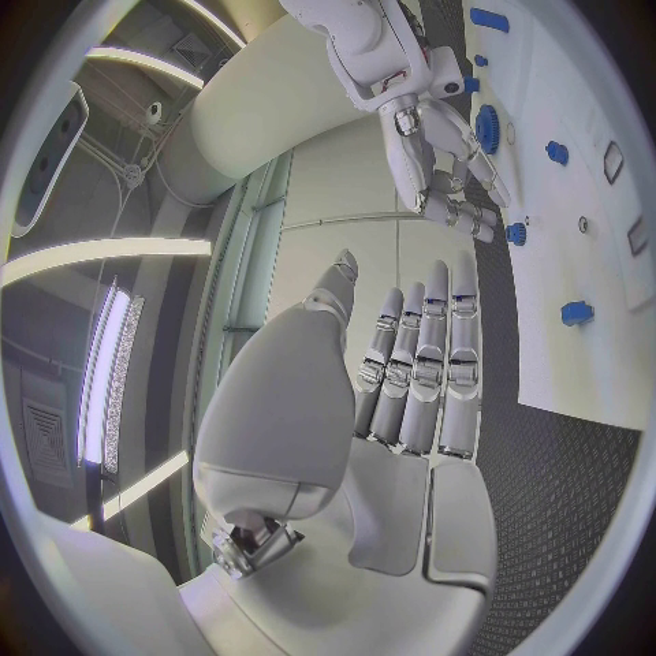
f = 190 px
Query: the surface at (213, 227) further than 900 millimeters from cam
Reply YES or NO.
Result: YES
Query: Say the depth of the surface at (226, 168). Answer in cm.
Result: approximately 118.0 centimeters
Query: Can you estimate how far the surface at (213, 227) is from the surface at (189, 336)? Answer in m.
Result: approximately 0.770 meters
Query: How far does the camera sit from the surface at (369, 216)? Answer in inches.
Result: approximately 41.0 inches
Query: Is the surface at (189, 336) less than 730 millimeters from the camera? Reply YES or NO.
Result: NO
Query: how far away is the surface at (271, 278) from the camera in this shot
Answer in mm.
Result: approximately 1335 millimeters
